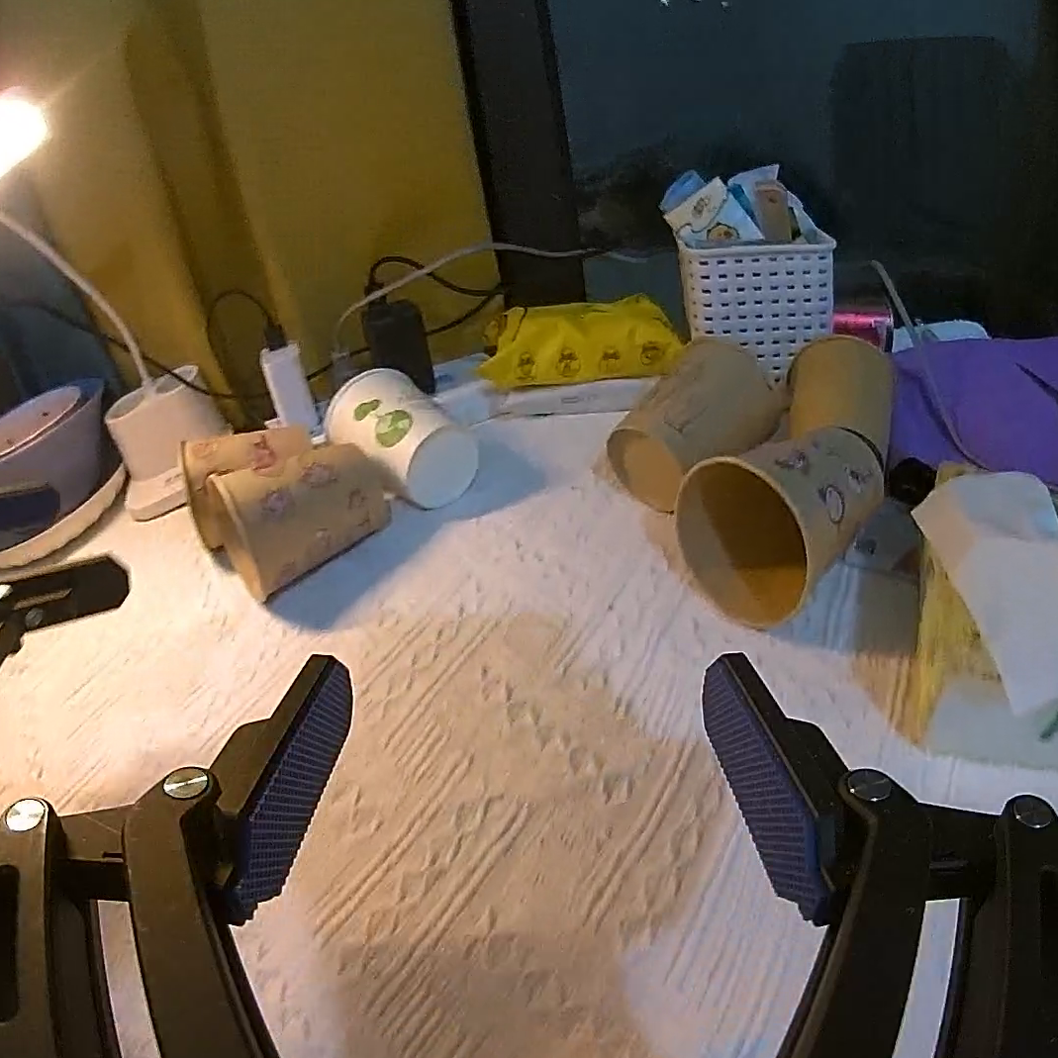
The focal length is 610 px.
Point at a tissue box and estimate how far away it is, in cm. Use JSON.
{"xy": [961, 711], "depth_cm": 15.7}
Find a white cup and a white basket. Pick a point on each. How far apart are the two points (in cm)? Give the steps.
White cup: pixel (378, 412), depth ≈ 34.8 cm
White basket: pixel (758, 296), depth ≈ 34.5 cm
Gap across the image ≈ 24.2 cm
Depth gap = 34.8 − 34.5 = 0.3 cm
Straight-line distance = √(gap across the image² + depth gap²) = √(24.2² + 0.3²) = 24.2 cm
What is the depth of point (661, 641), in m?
0.248
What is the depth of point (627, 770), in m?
0.201
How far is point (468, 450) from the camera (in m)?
0.353
